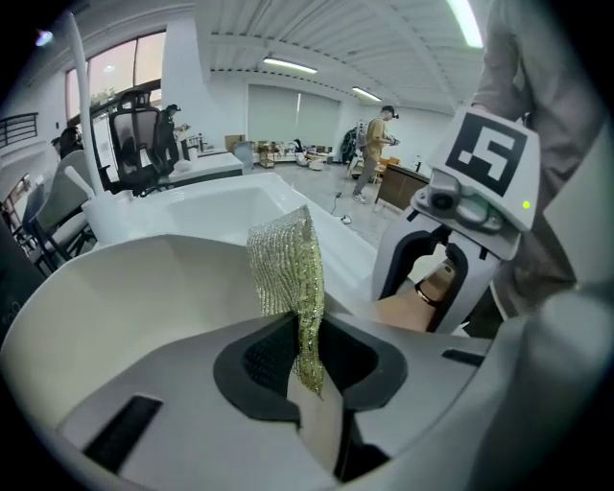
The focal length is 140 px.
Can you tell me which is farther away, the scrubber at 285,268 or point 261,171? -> point 261,171
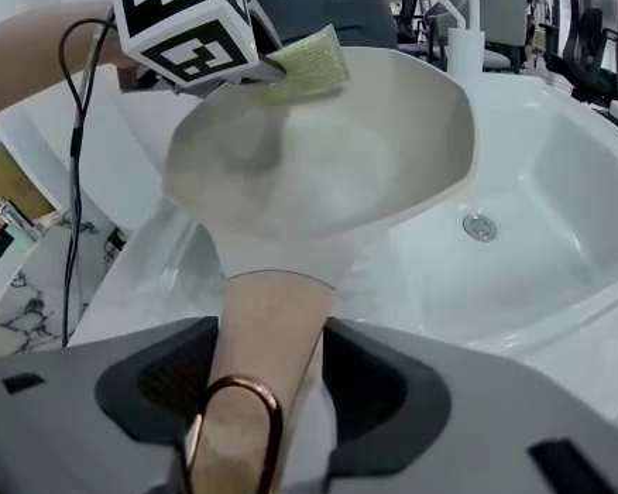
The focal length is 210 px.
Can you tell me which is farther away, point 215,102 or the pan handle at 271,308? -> point 215,102
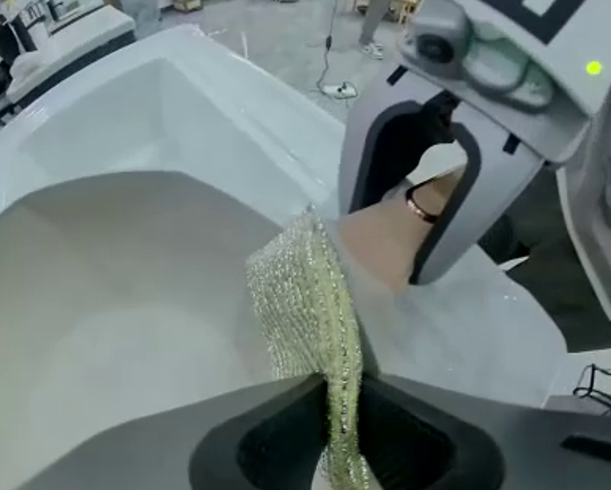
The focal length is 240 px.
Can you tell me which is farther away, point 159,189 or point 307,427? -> point 159,189
